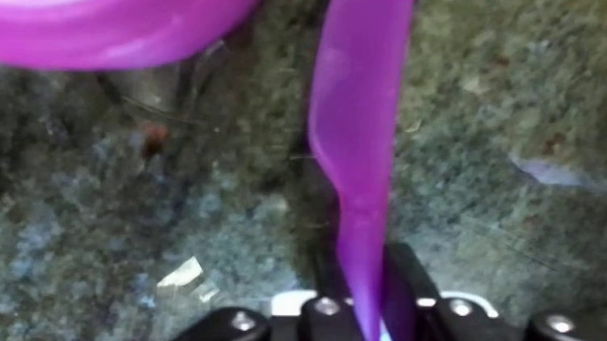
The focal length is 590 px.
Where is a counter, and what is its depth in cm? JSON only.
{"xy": [10, 249], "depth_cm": 16.9}
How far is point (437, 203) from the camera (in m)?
0.17
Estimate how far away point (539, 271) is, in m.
0.18
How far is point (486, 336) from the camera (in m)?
0.12
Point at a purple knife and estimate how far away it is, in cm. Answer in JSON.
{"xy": [362, 111], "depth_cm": 14.9}
